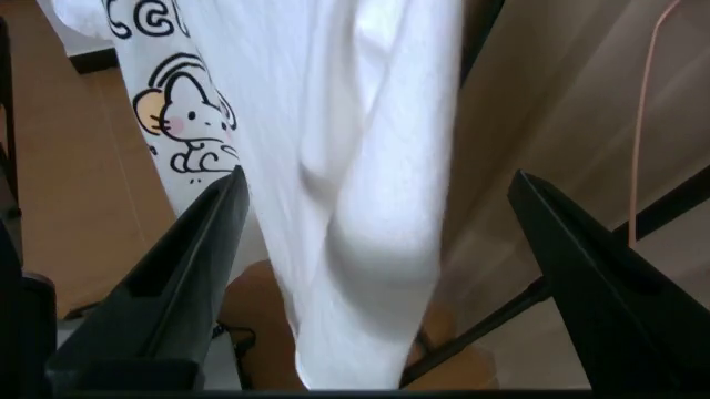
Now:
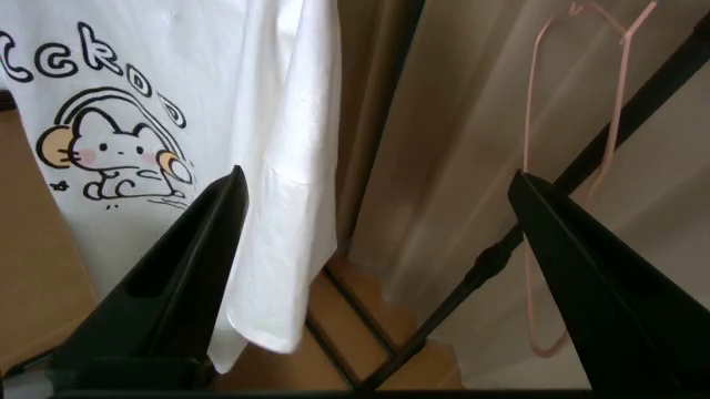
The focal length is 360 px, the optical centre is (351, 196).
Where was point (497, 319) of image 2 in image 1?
[549, 334]
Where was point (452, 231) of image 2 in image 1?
[510, 233]
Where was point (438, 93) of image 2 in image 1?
[517, 81]
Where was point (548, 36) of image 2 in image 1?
[670, 17]
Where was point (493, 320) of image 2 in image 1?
[543, 335]
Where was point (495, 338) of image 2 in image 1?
[543, 354]
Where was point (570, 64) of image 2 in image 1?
[693, 54]
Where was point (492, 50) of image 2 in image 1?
[590, 34]
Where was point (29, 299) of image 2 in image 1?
[92, 250]
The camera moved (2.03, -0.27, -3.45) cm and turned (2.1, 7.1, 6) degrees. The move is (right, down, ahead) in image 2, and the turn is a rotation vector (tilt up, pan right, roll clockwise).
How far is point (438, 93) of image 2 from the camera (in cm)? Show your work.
Match in image 1: (517, 81)
Lens distortion: small
With the camera's turn undone = (517, 81) rotated by (-2.1, -7.1, -6) degrees = (453, 87)
Disparity in x = 453 - 438 = 15 px
Pixels from centre = 453 - 351 = 102 px
Depth = (focal length · move right - pixels from centre · move ahead) / disparity = (360 · 2.03 - 102 · (-3.45)) / 15 = (730.8 - (-351.9)) / 15 = 1082.7 / 15 = 72.2 cm
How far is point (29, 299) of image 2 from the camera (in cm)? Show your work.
Match in image 1: (92, 250)
Lens distortion: small
With the camera's turn undone = (92, 250) rotated by (-2.1, -7.1, -6) degrees = (24, 303)
Disparity in x = 24 - 29 = -5 px, too small to triangulate
Estimated depth ≈ 100.8 cm
